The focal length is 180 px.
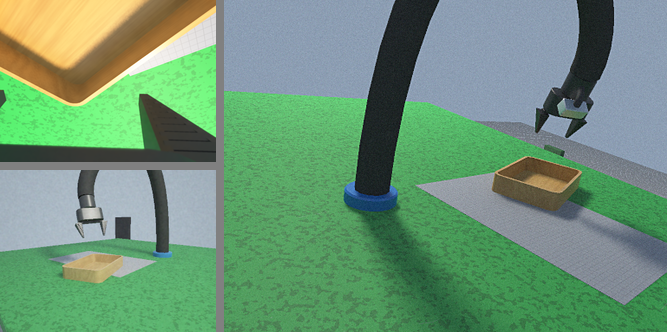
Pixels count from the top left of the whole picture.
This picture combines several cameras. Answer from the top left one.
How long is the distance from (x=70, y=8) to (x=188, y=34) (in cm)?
13.5

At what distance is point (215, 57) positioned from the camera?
0.228 m

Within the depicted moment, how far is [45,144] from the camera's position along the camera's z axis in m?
0.397

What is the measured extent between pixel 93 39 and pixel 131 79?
0.283ft

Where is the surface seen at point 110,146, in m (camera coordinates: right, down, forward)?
(0.005, 0.152, 0.408)

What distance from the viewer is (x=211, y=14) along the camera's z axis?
148 millimetres

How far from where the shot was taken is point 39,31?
0.197 metres

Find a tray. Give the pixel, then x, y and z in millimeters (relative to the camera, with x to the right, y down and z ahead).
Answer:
(79, 39), at (-33, -47, 205)

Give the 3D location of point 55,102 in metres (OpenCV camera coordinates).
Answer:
(-0.085, 0.035, 0.291)

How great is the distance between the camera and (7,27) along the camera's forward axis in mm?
194

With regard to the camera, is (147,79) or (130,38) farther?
(147,79)

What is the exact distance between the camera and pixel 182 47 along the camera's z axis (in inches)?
8.50

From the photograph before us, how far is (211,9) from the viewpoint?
14.4cm

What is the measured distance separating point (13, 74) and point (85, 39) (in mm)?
88

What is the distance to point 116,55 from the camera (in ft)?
0.723

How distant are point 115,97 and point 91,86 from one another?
0.214 ft

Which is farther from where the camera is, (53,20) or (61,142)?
(61,142)
